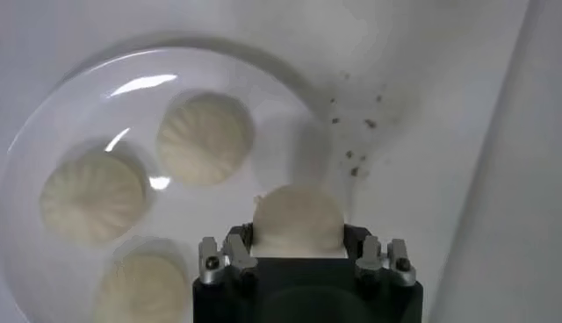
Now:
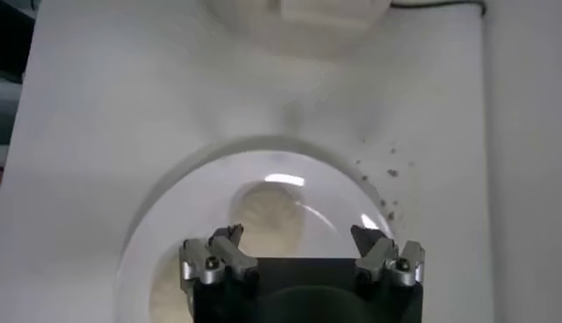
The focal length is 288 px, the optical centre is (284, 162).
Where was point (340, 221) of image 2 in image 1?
[294, 160]
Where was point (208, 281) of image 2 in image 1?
on the gripper
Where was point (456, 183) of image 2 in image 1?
[436, 155]
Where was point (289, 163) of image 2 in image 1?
[252, 80]
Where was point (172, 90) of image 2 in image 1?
out of view
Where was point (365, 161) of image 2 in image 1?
[343, 102]
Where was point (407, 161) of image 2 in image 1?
[391, 115]
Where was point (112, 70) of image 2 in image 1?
out of view
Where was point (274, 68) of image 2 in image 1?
out of view
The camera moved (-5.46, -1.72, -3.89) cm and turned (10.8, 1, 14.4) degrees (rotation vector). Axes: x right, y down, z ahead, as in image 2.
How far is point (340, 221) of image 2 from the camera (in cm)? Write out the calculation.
Same point in image 1: (294, 160)
Lens distortion: small
With the camera's turn undone = (294, 160) rotated by (-10.8, -1, -14.4) degrees = (295, 212)
Parallax in x = 295 - 340 = -45 px
Pixels from centre = 295 - 284 = 11 px
Depth = (focal length * move right - pixels from centre * move ahead) / parallax = (288 * (-5.46) - 11 * (-3.89)) / (-45) = (-1572.48 - (-42.79)) / (-45) = -1529.69 / (-45) = 34.0 cm
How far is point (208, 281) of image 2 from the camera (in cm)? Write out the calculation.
Same point in image 1: it moves with the camera, so can't triangulate
Estimated depth ~ 14.1 cm
